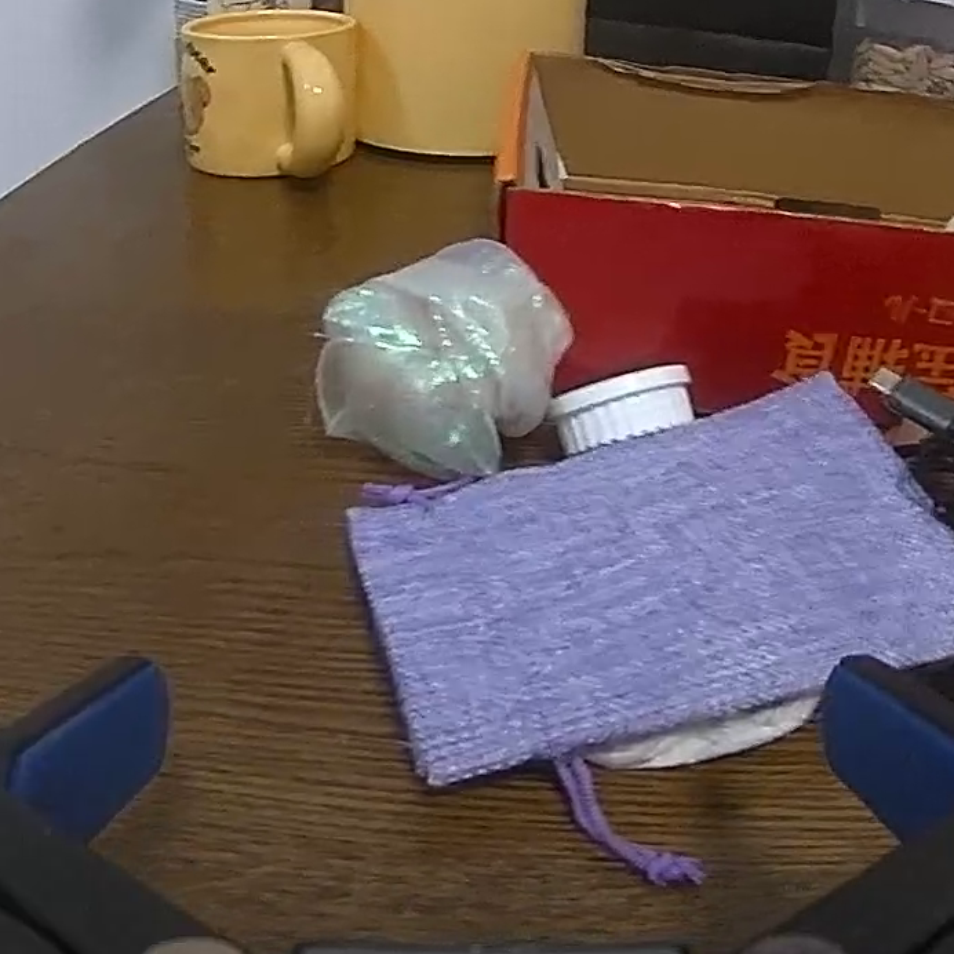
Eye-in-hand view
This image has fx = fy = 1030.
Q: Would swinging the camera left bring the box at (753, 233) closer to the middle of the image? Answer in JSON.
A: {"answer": "no"}
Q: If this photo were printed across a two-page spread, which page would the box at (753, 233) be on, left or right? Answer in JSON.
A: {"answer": "right"}
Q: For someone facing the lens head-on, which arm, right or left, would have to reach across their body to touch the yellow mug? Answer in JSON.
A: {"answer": "left"}
